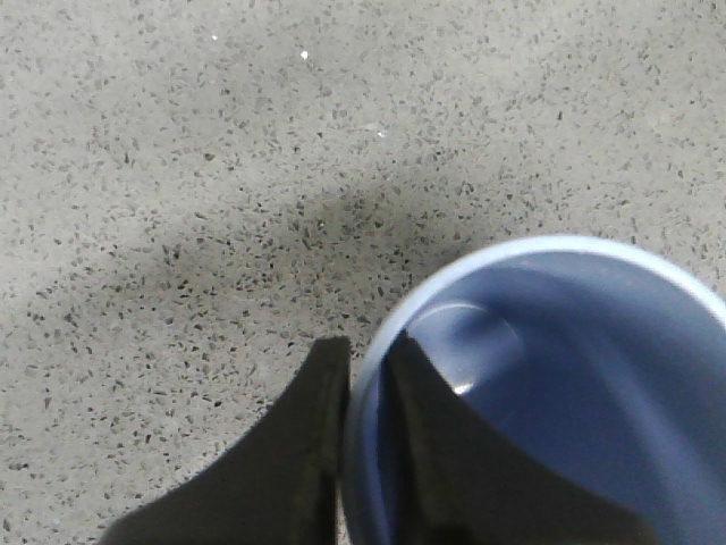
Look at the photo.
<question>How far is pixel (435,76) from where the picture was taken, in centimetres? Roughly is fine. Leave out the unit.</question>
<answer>21</answer>
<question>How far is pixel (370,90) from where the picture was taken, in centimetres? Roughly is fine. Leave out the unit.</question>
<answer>21</answer>
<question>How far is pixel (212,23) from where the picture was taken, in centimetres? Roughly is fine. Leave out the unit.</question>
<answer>20</answer>
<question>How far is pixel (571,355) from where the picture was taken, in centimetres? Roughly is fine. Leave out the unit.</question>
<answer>16</answer>
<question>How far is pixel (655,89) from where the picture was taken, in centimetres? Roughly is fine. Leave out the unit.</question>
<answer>22</answer>
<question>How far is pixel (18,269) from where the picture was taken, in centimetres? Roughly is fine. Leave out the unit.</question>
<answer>19</answer>
